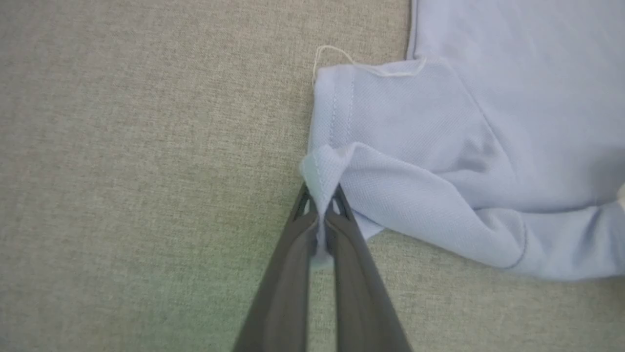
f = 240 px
Compared with the surface at (494, 42), is the surface at (99, 35) farther from the camera? Reply YES or NO.
NO.

Let me know the depth of the surface at (135, 308). (in m)
0.108

How far away from the viewer does the surface at (489, 180) sit in m?
0.129

How far back from the lens is the surface at (373, 86) in m?
0.129

